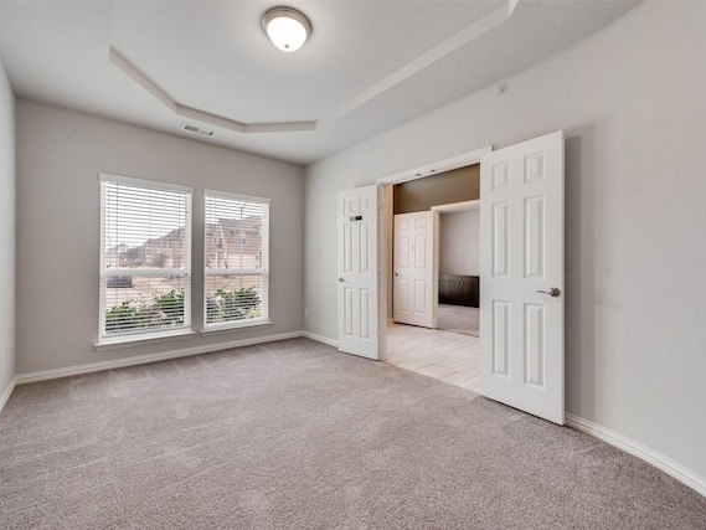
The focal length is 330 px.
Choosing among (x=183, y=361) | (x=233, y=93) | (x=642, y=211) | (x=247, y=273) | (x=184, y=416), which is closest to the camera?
(x=642, y=211)

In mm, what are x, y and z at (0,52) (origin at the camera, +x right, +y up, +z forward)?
(-2646, 1592, 2432)

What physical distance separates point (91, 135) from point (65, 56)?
118 centimetres

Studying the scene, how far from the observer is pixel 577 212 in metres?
2.44

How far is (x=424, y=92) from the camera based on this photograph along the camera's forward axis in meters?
3.10

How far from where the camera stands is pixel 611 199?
88.7 inches

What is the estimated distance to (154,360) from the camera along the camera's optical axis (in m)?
3.90

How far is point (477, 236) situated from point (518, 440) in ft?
25.9

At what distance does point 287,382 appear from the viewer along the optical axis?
323 centimetres

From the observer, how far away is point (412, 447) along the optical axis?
83.4 inches

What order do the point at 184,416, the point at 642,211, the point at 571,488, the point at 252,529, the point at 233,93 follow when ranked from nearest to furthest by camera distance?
the point at 252,529
the point at 571,488
the point at 642,211
the point at 184,416
the point at 233,93

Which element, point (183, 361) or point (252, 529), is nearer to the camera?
point (252, 529)

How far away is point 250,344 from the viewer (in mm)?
4686

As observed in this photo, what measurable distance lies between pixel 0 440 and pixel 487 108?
14.5 ft

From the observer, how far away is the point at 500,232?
2790 mm

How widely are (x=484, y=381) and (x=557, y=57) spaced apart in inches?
103

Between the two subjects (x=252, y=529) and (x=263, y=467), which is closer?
(x=252, y=529)

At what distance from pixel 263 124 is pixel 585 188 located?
131 inches

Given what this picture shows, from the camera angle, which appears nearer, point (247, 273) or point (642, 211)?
point (642, 211)

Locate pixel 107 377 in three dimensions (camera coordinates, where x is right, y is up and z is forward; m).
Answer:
(-2.51, -1.15, 3.34)

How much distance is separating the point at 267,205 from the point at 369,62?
270 cm

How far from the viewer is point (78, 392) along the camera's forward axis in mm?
2930

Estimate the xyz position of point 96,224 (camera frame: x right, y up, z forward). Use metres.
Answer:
(-2.78, 0.44, 3.53)
